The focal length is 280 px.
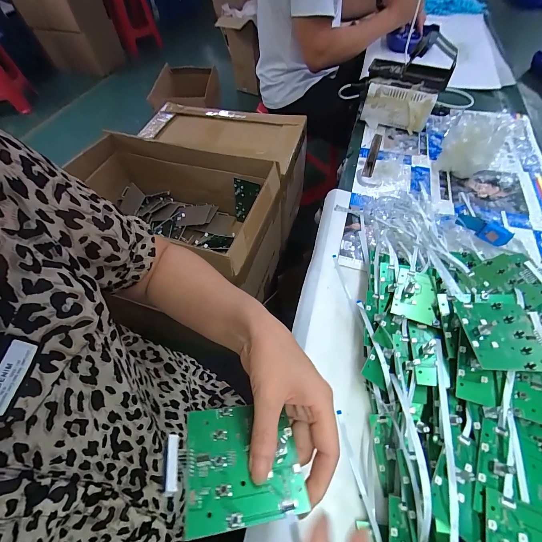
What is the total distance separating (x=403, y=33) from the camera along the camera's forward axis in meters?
0.95

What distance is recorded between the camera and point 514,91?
770 mm

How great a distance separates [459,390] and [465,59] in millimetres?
1075

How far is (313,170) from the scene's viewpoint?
1.51 meters

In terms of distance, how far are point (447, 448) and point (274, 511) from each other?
0.578 feet

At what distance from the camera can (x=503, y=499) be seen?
23.5cm

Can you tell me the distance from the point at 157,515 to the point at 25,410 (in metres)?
0.20

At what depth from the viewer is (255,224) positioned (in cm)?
64.4

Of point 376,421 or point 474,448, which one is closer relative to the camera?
point 474,448

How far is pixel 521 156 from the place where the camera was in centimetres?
60.5

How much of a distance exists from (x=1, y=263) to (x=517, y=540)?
1.398 feet

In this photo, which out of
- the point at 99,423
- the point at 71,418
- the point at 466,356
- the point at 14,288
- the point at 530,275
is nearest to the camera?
the point at 14,288

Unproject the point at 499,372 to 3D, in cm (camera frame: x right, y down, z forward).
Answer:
(23.1, 10.3, 28.5)

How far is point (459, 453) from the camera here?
257 mm

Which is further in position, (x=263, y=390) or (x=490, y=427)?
(x=490, y=427)

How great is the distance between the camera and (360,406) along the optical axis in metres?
0.33

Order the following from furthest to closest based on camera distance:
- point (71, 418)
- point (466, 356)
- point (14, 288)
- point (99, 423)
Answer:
point (466, 356) > point (99, 423) > point (71, 418) > point (14, 288)

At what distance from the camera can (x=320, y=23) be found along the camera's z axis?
873mm

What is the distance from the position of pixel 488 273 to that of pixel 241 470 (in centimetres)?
37.8

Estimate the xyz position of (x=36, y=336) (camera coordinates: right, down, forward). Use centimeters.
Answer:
(-16.2, 4.6, 19.6)

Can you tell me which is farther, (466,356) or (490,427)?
(466,356)

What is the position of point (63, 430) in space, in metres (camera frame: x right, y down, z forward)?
(-0.158, 0.121, 0.215)

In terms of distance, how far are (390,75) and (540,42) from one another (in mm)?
927
